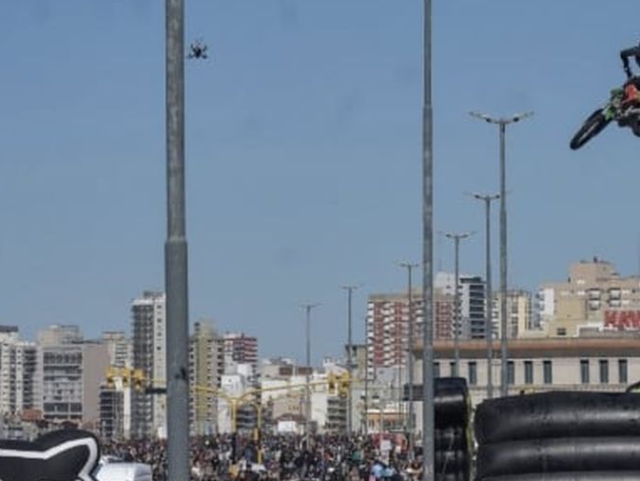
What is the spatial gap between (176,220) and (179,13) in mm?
1837

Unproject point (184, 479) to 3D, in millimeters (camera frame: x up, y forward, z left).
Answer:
(-2148, 22113, 1215)

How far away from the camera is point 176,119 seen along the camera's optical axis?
21.8 metres

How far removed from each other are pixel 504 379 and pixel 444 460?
2850 cm

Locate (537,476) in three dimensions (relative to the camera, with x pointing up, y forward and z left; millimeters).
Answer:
(-1641, 17063, -1515)

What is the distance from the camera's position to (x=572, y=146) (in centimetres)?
2955

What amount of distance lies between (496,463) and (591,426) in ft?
2.55

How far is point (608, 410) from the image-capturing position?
16.8 m

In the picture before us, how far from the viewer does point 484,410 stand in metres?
17.5

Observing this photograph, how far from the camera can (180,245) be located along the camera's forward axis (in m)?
22.1

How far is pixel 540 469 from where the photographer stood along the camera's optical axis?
17032 mm

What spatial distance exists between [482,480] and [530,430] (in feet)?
1.96

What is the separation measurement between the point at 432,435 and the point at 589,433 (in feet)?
100

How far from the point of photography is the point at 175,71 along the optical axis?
21797 millimetres

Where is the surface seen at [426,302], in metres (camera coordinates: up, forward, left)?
(-1.31, 52.06, -2.26)

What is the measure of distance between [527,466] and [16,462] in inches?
1216

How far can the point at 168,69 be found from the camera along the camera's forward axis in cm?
2186

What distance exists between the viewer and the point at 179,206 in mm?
21991
